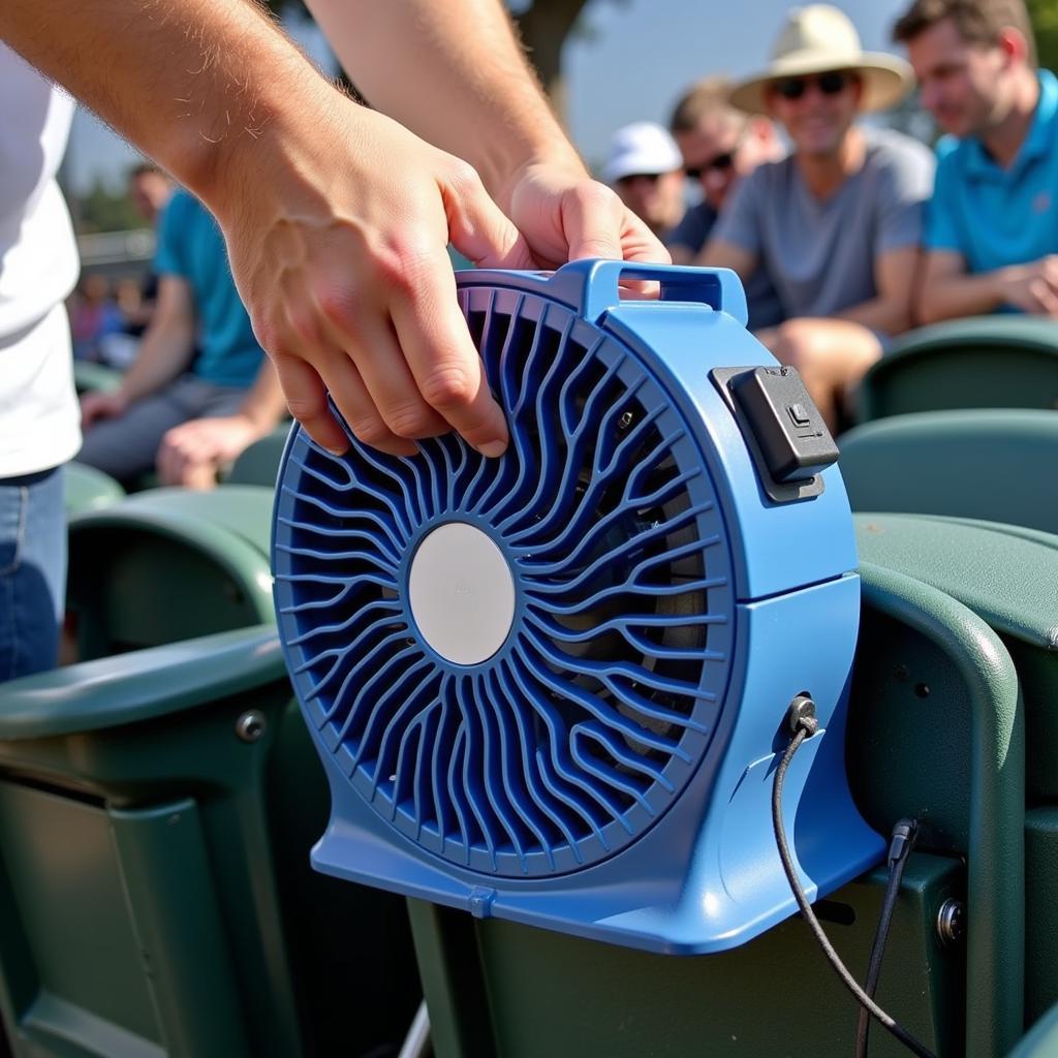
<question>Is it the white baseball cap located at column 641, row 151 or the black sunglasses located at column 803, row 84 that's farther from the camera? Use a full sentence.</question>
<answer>Ranking the white baseball cap located at column 641, row 151 and the black sunglasses located at column 803, row 84 by depth, the farther comes out as the white baseball cap.</answer>
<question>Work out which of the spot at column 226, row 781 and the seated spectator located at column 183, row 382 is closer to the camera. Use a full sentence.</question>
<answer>Weighing the spot at column 226, row 781 against the seated spectator located at column 183, row 382 for camera distance, the nearer is the spot at column 226, row 781.</answer>
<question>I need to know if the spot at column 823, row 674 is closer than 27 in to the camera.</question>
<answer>no</answer>
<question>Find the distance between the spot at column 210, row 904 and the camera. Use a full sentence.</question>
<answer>The spot at column 210, row 904 has a depth from the camera of 2027 mm.</answer>
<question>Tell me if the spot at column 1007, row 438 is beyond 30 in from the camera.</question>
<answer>yes</answer>
